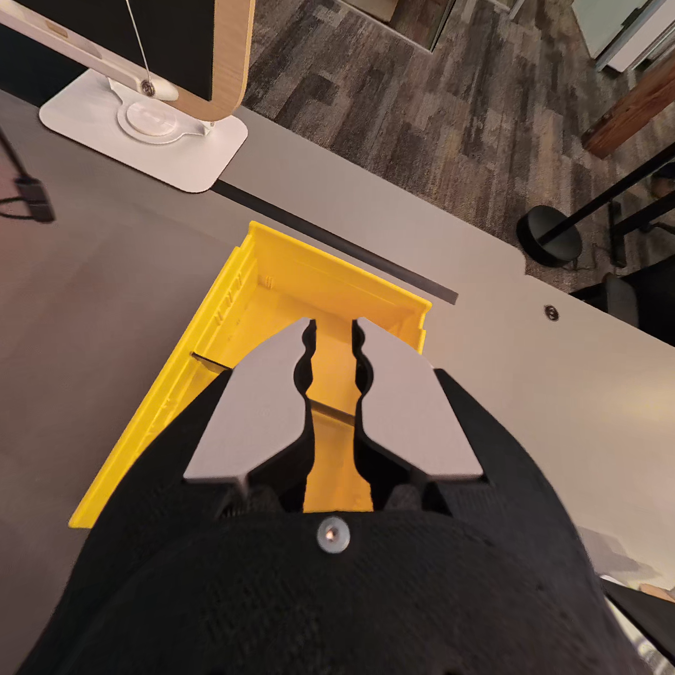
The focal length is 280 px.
As seen in the photo, which lies farther from the camera: the spot at pixel (535, 79) or the yellow bin near (292, 277)? spot at pixel (535, 79)
What is the depth value of the spot at pixel (56, 438), in millimeters? A rough figure will do. 277
I'd like the distance from the camera to the spot at pixel (531, 226). [millimeters] A rough figure will do. 1581
